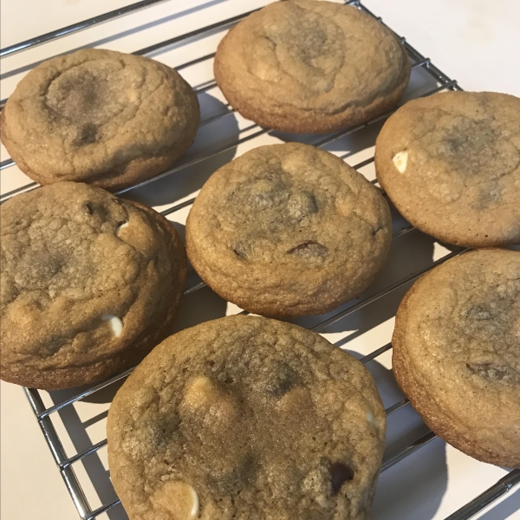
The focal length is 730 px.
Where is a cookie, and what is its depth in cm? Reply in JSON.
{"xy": [289, 231], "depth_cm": 26.1}
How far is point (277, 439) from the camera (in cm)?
22.6
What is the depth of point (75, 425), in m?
0.262
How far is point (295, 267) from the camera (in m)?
0.254
